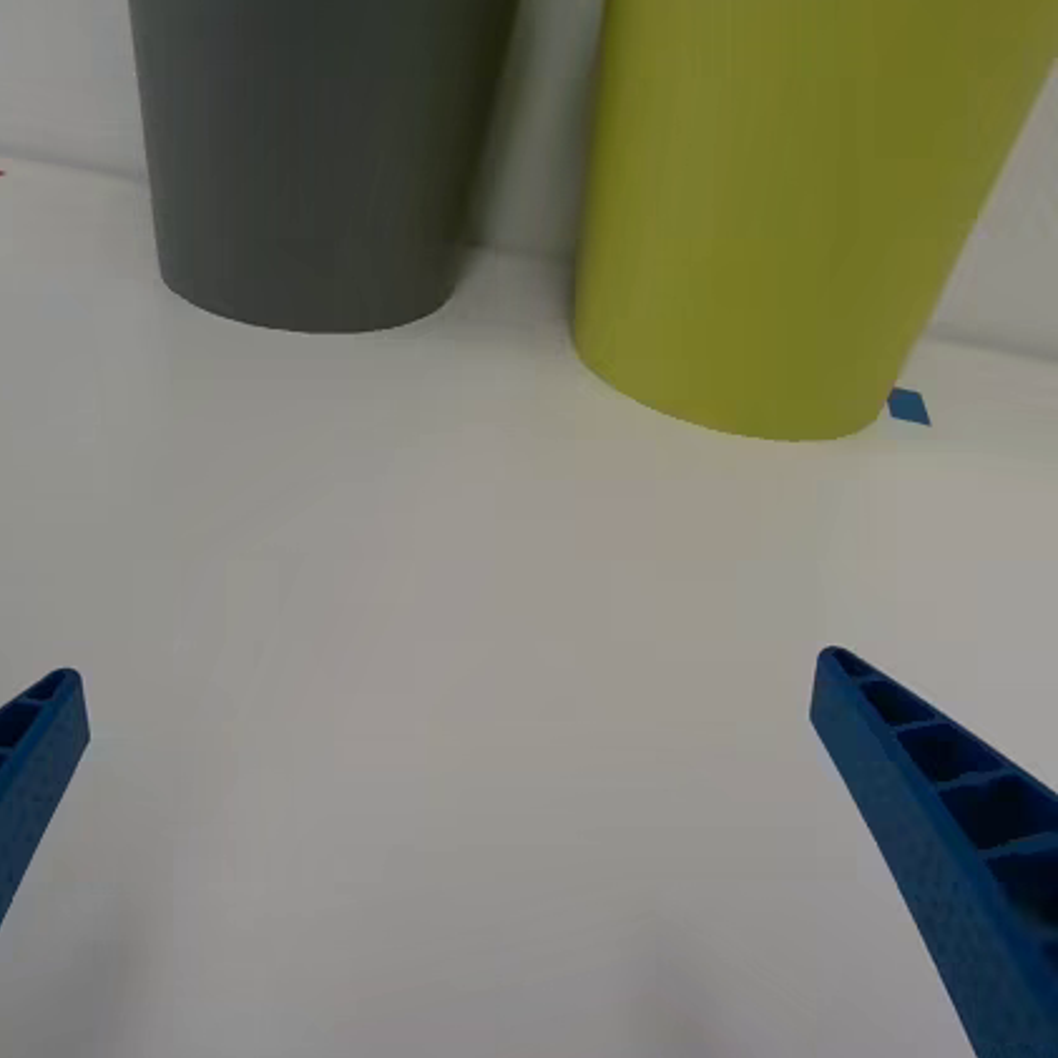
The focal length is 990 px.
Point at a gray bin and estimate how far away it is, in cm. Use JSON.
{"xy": [322, 28], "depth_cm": 39.6}
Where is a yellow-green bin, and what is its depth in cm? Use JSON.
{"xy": [800, 106], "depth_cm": 36.0}
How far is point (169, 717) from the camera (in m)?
0.26
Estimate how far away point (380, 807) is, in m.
0.24
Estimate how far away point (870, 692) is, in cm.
14.3
